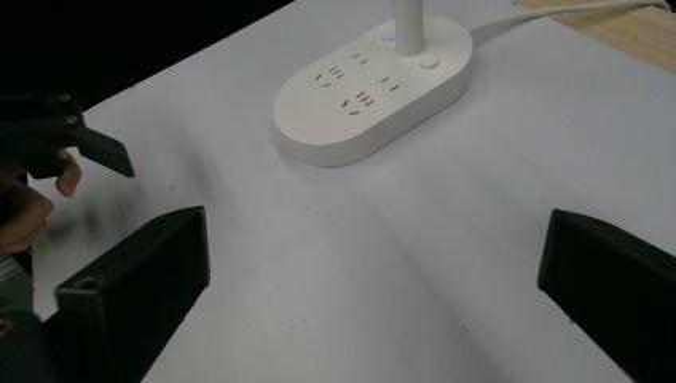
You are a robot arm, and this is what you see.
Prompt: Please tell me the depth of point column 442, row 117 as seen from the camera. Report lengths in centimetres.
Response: about 28.7 cm

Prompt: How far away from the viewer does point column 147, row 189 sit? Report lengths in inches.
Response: about 12.5 in

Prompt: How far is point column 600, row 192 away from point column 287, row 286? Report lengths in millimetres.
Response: about 216 mm

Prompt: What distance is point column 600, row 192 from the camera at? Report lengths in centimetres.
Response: about 22.4 cm

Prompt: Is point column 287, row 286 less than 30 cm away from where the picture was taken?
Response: yes

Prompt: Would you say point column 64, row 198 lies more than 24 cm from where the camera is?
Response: yes

